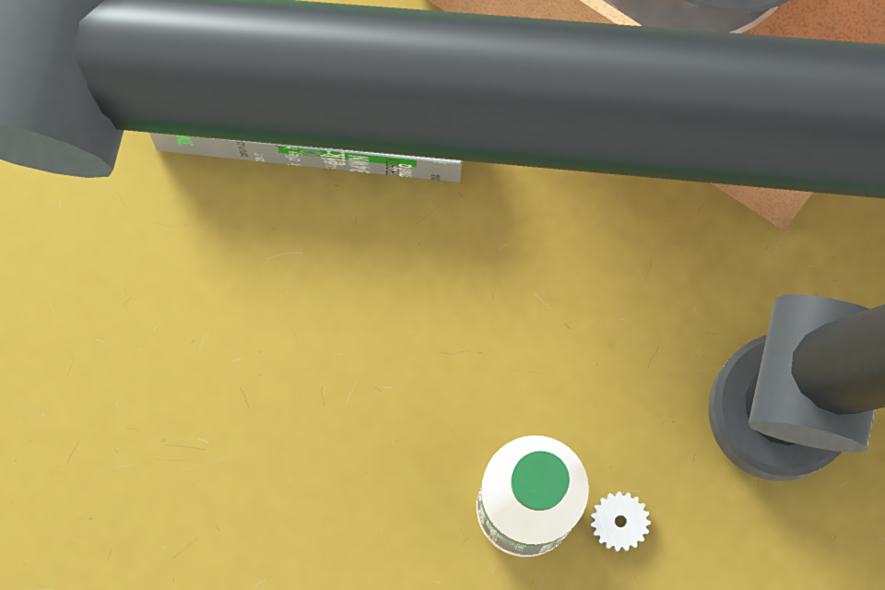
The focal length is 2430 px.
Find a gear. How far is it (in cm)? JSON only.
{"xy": [624, 511], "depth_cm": 139.6}
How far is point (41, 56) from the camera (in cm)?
79.2
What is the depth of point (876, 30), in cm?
145.5
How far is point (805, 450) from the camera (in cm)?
137.7
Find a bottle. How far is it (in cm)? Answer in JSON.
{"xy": [532, 496], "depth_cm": 124.9}
